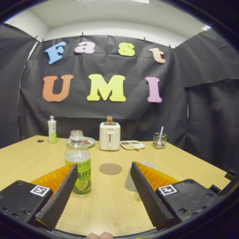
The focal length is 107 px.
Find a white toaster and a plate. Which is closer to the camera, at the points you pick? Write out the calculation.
White toaster: at (109, 135), depth ≈ 59.5 cm
Plate: at (88, 142), depth ≈ 73.4 cm
Comparison: 59.5 < 73.4
Closer: white toaster
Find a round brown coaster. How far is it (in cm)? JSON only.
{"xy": [110, 169], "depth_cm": 40.2}
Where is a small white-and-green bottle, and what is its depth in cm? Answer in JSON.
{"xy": [52, 130], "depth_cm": 66.6}
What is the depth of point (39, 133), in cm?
90.2
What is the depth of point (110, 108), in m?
0.910
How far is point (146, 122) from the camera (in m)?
0.924
